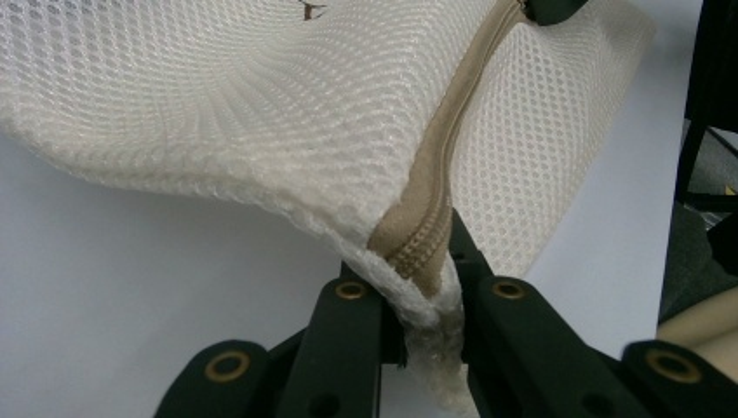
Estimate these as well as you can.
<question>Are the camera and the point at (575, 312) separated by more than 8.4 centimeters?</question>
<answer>yes</answer>
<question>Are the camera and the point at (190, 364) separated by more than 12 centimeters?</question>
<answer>no</answer>
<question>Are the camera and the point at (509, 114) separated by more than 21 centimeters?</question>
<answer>no</answer>
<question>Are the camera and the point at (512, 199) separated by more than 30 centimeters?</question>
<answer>no</answer>
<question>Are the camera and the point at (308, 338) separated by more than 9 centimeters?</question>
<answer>no</answer>
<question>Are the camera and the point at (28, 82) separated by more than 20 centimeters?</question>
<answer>no</answer>
